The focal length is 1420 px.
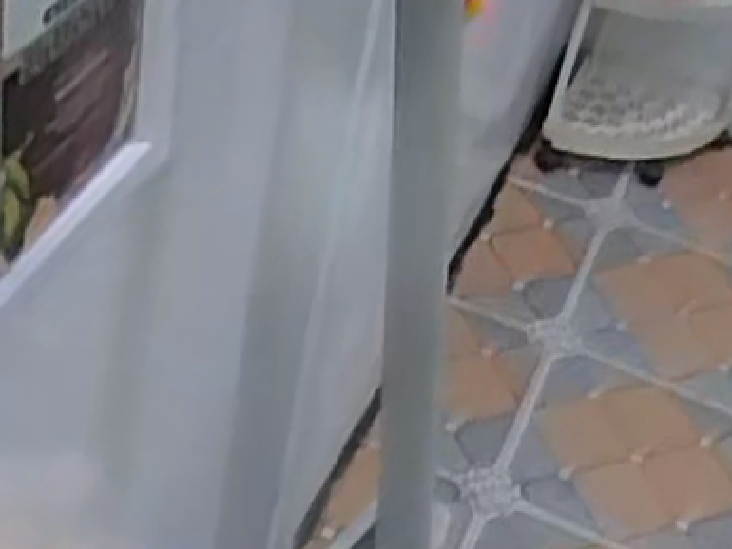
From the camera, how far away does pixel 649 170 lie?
229.3 cm

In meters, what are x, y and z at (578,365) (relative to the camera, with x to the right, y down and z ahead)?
(0.288, 0.123, 1.935)

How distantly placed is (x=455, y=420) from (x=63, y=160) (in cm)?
143.4

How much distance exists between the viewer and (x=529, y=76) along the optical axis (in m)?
2.264

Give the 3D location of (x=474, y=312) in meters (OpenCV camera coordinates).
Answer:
(0.156, 0.054, 2.049)

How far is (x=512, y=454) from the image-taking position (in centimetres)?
178.2

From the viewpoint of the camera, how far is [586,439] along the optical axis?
1.821 metres

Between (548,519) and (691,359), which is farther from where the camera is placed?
(691,359)

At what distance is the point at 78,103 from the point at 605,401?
5.007 ft

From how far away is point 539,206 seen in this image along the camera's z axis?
86.94 inches

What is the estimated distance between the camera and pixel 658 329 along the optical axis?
80.18 inches

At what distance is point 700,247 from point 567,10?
41.8cm

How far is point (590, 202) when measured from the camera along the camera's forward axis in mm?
2238

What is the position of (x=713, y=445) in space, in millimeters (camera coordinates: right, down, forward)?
(451, 221, 1859)

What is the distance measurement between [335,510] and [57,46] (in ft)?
4.471

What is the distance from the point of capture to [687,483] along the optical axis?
1.793 m

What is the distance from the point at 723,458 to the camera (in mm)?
1837

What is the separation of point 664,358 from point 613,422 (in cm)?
18.4

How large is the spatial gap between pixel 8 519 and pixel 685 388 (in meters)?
1.439
